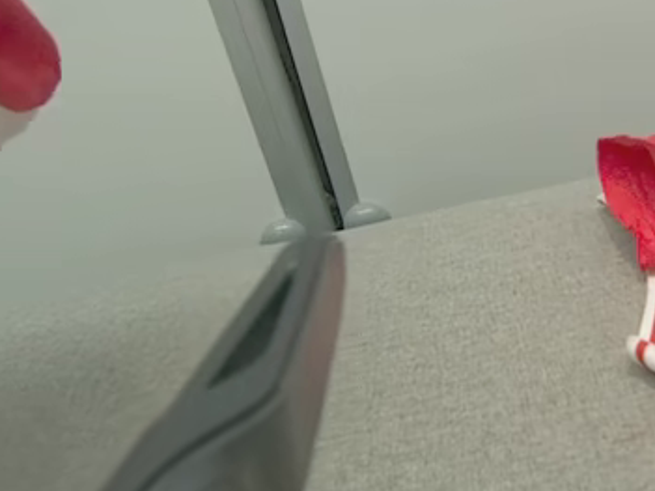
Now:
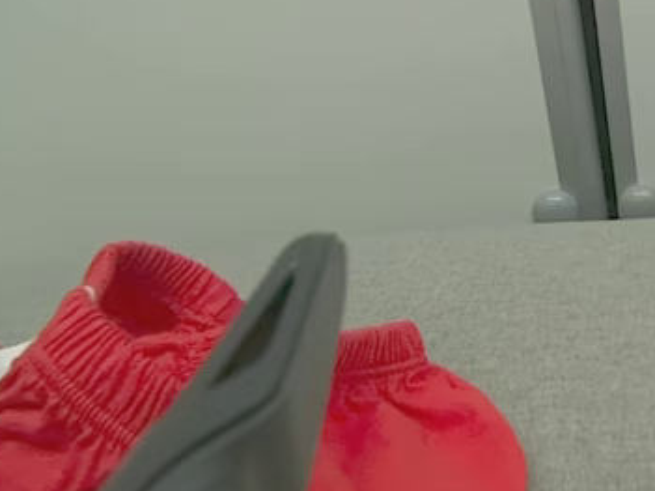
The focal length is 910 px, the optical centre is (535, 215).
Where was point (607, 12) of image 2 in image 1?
[301, 42]
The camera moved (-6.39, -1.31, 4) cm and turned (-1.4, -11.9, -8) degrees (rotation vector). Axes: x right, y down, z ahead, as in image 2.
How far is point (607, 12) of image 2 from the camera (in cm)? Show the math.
Match in image 1: (301, 42)
Lens distortion: small
Corrected for the turn = (301, 42) rotated by (1.4, 11.9, 8) degrees = (521, 7)
Disparity in x = 521 - 607 = -86 px
Pixels from centre = 521 - 535 = -14 px
Depth = (focal length × move right - pixels from centre × move ahead) / disparity = (910 × (-6.39) - (-14) × 4) / (-86) = (-5814.9 - (-56)) / (-86) = -5758.9 / (-86) = 67.0 cm
